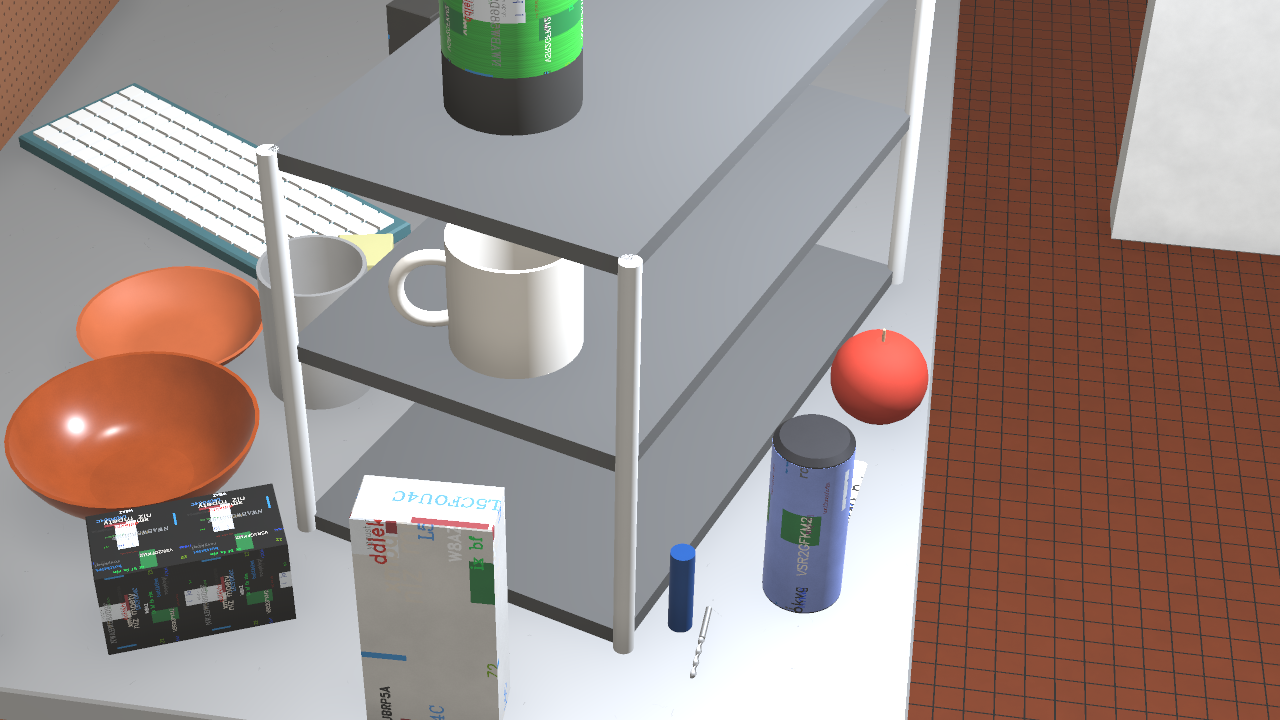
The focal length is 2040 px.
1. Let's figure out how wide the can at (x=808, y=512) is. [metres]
0.05 m
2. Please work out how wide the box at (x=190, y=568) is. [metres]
0.12 m
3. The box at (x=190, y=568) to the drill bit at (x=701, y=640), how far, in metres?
0.33 m
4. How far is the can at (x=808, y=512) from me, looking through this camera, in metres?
1.30 m
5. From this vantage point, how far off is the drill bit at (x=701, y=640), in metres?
1.33 m
